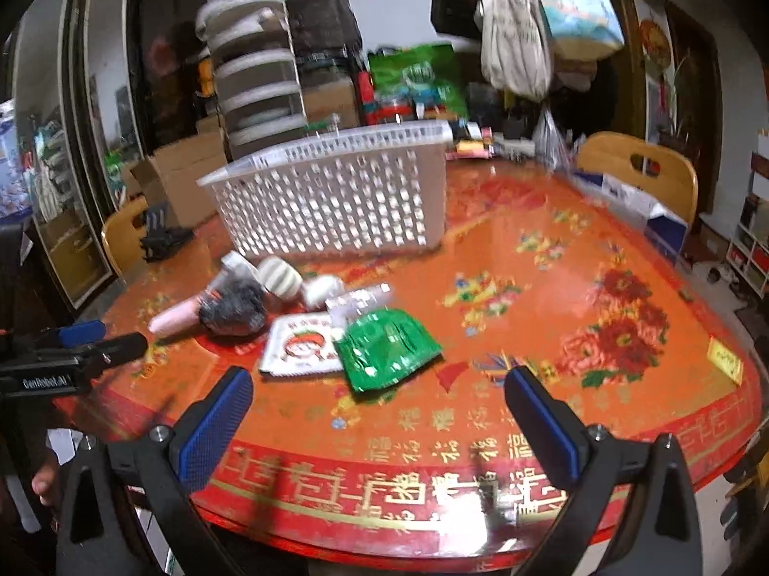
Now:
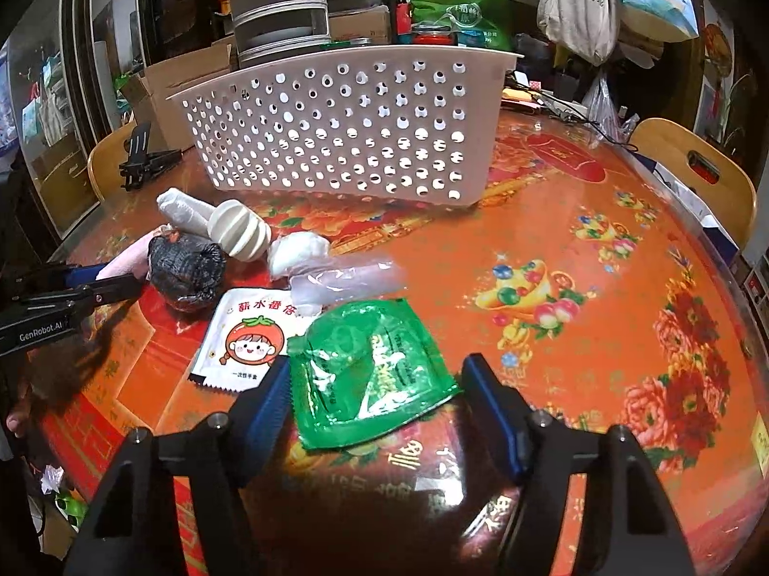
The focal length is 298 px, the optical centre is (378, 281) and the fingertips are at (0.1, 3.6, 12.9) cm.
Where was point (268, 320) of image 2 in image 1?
[311, 331]
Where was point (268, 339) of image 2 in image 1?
[314, 341]
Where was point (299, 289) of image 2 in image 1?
[330, 309]
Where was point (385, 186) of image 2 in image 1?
[374, 242]
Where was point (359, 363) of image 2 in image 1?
[381, 342]
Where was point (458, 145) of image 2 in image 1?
[419, 207]
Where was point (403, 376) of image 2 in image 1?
[408, 346]
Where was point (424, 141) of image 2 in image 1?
[396, 207]
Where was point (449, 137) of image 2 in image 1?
[412, 203]
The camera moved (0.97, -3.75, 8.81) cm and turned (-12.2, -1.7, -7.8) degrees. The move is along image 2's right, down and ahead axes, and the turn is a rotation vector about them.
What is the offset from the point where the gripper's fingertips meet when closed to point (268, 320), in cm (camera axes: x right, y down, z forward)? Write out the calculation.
Same point in image 1: (311, 331)
Lens distortion: small
With the camera's turn undone = (311, 331) rotated by (12.2, 1.7, 7.8) degrees = (319, 258)
Shift in y = 258 − 320 = -62 px
Pixels from centre = 258 − 281 = -23 px
Depth = (focal length × move down − pixels from centre × move ahead) ÷ shift = (298 × (-3.75) − (-23) × 8.81) ÷ (-62) = (-1117.5 − (-202.63)) ÷ (-62) = -914.87 ÷ (-62) = 14.8 cm
Right of the camera ≈ -5.8 cm
Down from the camera ≈ 2.1 cm
Offset = (right, down, depth) − fingertips = (-5.8, 2.1, 14.8) − (0.1, 3.6, 12.9) = (-5.9, -1.5, 1.9) cm
Between the fingers? no
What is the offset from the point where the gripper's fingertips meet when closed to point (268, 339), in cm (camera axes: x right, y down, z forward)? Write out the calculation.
Same point in image 1: (314, 341)
Lens distortion: small
With the camera's turn undone = (314, 341) rotated by (12.2, 1.7, 7.8) degrees = (321, 268)
Shift in y = 268 − 339 = -71 px
Pixels from centre = 268 − 281 = -13 px
Depth = (focal length × move down − pixels from centre × move ahead) ÷ shift = (298 × (-3.75) − (-13) × 8.81) ÷ (-71) = (-1117.5 − (-114.53)) ÷ (-71) = -1002.97 ÷ (-71) = 14.1 cm
Right of the camera ≈ -5.5 cm
Down from the camera ≈ 2.9 cm
Offset = (right, down, depth) − fingertips = (-5.5, 2.9, 14.1) − (0.1, 3.6, 12.9) = (-5.6, -0.7, 1.2) cm
Between the fingers? no
